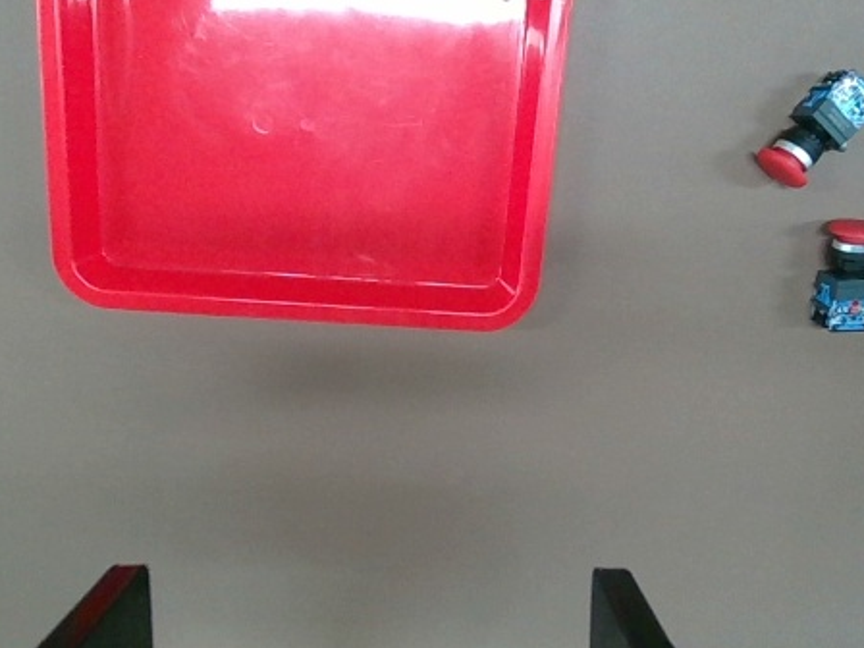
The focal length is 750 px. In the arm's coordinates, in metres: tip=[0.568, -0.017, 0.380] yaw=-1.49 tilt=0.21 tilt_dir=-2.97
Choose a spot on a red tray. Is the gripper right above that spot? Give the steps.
Red tray: pixel (305, 99)
Where the gripper would land: (394, 228)
Gap right in the image: about -0.058 m
Gap up in the image: about 0.091 m
Image right, in the arm's axes = (cos(yaw), sin(yaw)) = (cos(-1.49), sin(-1.49)) = (0.081, -0.997)
Image up, in the arm's axes = (-sin(yaw), cos(yaw)) = (0.997, 0.081)
Move = gap right * image right + gap up * image up = -0.058 * (0.081, -0.997) + 0.091 * (0.997, 0.081) = (0.086, 0.065) m
Goal = tip + move = (0.568, -0.017) + (0.086, 0.065) = (0.654, 0.048) m
Distance to move = sqrt(0.086^2 + 0.065^2) = 0.108 m
Lined up (within 0.02 m)? 0.108 >= 0.02, so no
